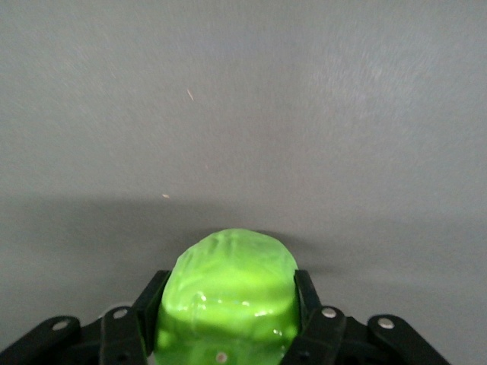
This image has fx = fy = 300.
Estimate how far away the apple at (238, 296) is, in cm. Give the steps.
Actual size ≈ 6.1 cm
Edge pixels: (161, 296), (298, 296)
Size in the image = 298 - 161 = 137 px
Depth = focal length * actual size / size in the image = 300 * 6.1 / 137 = 13.4 cm
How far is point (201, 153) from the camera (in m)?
0.180
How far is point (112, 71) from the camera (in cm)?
17.6
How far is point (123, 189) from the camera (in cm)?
18.3
